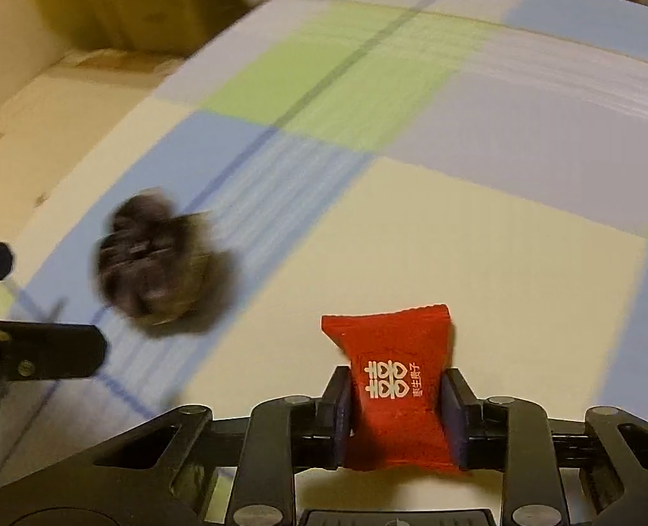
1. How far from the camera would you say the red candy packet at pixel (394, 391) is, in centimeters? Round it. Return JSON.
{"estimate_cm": 13}
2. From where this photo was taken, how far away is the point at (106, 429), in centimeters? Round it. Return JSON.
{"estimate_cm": 19}
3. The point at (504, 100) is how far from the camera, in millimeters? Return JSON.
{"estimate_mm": 254}
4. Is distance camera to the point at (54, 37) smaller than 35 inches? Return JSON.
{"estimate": false}
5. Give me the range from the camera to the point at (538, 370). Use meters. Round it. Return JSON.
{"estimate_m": 0.16}
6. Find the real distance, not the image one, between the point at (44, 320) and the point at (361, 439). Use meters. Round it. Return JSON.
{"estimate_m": 0.20}
